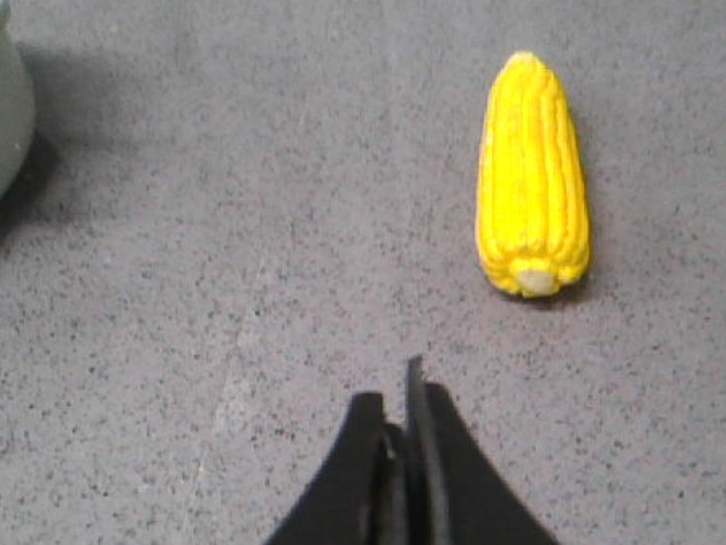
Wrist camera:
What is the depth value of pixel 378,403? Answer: 113mm
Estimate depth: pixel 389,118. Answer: 480mm
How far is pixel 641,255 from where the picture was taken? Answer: 388mm
